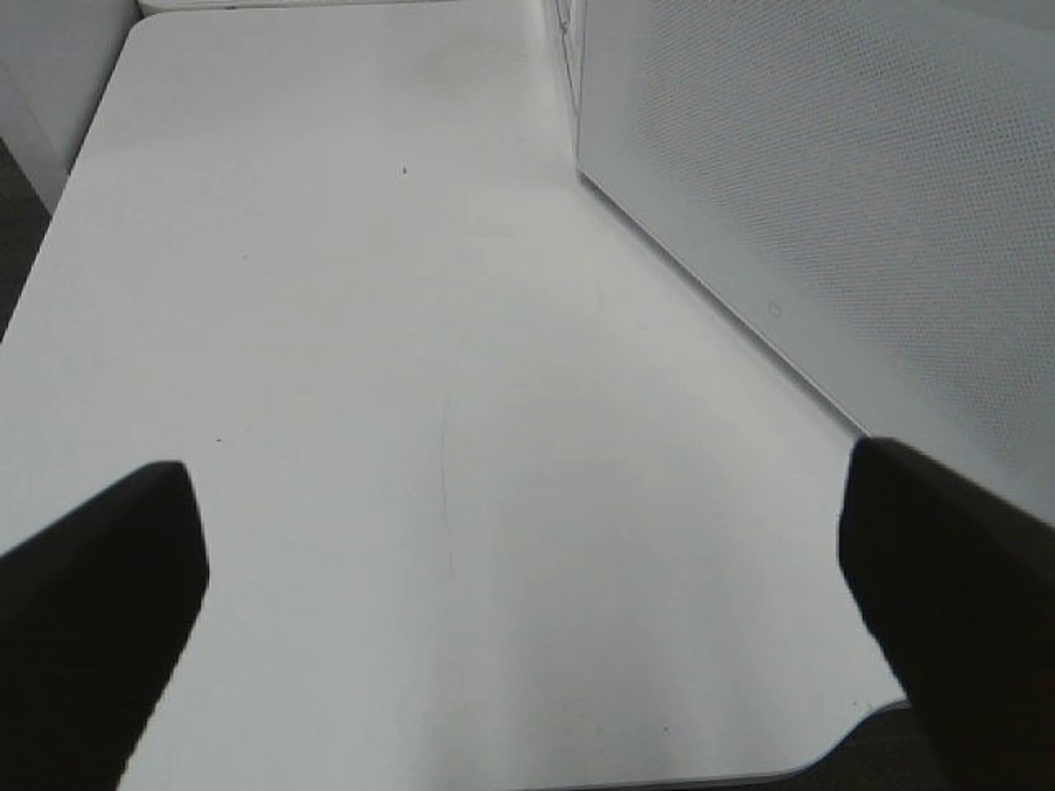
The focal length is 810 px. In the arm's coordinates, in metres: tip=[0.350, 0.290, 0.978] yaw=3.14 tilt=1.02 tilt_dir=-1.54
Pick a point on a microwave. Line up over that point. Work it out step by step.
Microwave: at (825, 198)
Where the gripper would land: below the image
Error right in the image ≈ 0.130 m
Error up in the image ≈ 0.227 m
Image right, in the arm's axes = (cos(yaw), sin(yaw)) = (cos(3.14), sin(3.14)) = (-1.000, 0.002)
Image up, in the arm's axes = (-sin(yaw), cos(yaw)) = (-0.002, -1.000)
Move = error right × image right + error up × image up = 0.130 × (-1.000, 0.002) + 0.227 × (-0.002, -1.000) = (-0.130, -0.227) m
Goal = tip + move = (0.350, 0.290) + (-0.130, -0.227) = (0.220, 0.063) m
Length of the move = √((-0.130)² + (-0.227)²) = 0.262 m
Lined up to begin with (within 0.02 m)? 0.262 ≥ 0.02, so no
